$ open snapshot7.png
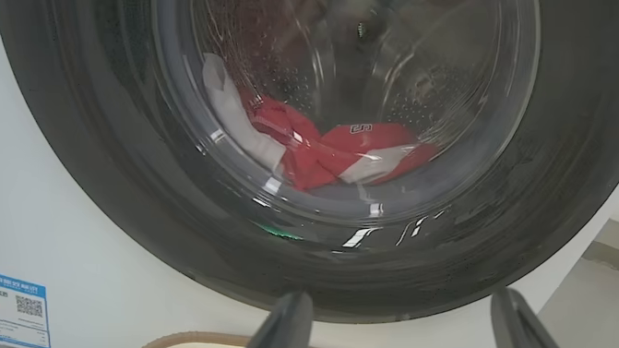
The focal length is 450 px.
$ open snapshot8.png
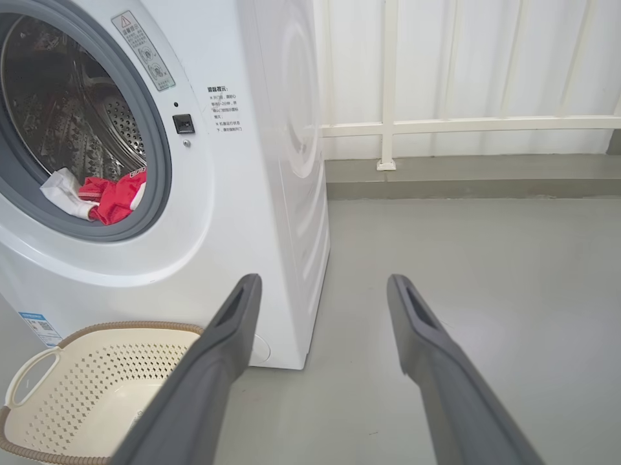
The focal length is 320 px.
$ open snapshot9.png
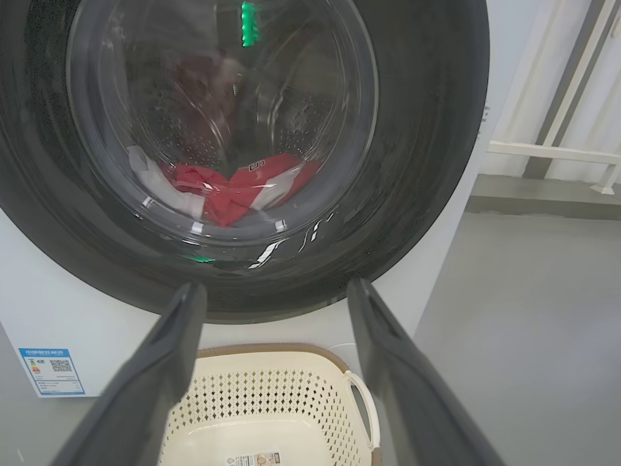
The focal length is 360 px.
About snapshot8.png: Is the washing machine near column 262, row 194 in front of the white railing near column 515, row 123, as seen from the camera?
Yes
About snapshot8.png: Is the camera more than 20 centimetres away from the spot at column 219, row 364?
No
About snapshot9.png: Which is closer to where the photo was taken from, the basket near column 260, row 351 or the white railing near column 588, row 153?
The basket sits closer.
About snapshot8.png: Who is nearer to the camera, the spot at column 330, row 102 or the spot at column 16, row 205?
The spot at column 16, row 205 is closer to the camera.
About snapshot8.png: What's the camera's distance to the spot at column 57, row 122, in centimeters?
Roughly 68.1 centimetres.
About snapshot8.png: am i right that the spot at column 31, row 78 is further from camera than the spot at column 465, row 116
No
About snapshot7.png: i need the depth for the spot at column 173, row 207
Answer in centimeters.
44.5 centimetres, roughly.
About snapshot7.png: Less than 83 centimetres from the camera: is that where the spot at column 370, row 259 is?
Yes
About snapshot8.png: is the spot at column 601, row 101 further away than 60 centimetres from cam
Yes
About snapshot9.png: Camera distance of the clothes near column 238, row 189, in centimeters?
I'd say 45.1 centimetres.
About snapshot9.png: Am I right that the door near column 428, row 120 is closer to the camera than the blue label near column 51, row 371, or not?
Yes
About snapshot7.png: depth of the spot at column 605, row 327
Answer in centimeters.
It's 99.5 centimetres away.
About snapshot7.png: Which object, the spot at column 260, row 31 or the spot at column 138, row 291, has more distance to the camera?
My answer is the spot at column 138, row 291.
